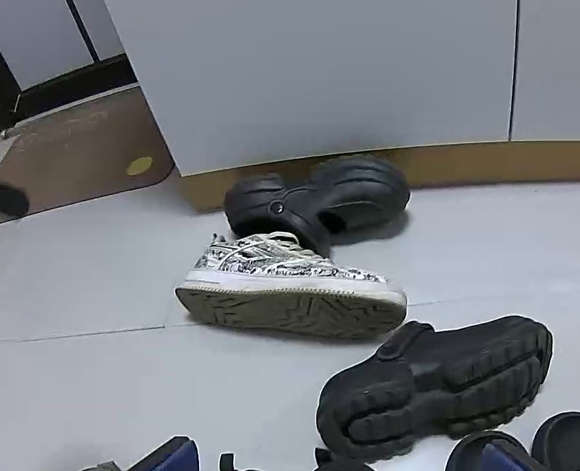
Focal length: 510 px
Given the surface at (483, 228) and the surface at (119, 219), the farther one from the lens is the surface at (119, 219).
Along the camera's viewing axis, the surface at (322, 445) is 21.3 in out.
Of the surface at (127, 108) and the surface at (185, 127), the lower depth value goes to the surface at (185, 127).
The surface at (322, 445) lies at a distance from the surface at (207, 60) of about 19.2 in.
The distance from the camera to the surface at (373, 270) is 27.2 in.
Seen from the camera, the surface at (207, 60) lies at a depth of 24.7 in.
